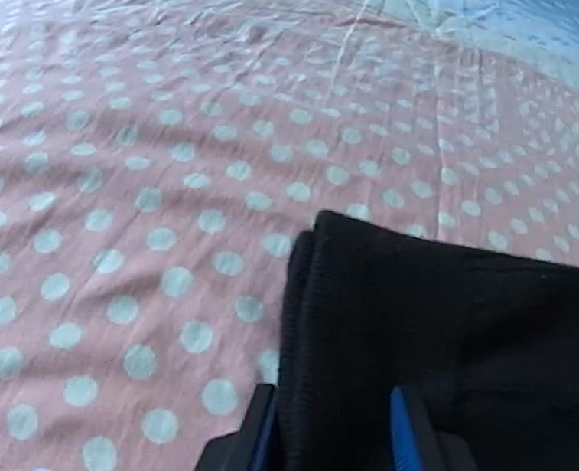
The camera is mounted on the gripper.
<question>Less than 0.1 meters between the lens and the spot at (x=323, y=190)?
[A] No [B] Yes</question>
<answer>A</answer>
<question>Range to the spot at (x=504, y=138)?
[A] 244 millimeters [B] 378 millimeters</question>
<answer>A</answer>
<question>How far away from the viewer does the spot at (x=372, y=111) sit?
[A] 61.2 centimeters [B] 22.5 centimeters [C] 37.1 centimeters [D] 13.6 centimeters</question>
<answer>B</answer>
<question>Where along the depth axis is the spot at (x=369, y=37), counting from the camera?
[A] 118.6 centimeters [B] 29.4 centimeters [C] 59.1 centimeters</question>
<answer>B</answer>
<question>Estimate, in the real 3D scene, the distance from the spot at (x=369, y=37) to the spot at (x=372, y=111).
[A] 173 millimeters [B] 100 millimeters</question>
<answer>B</answer>
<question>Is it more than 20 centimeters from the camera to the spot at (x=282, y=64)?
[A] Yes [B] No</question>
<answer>A</answer>
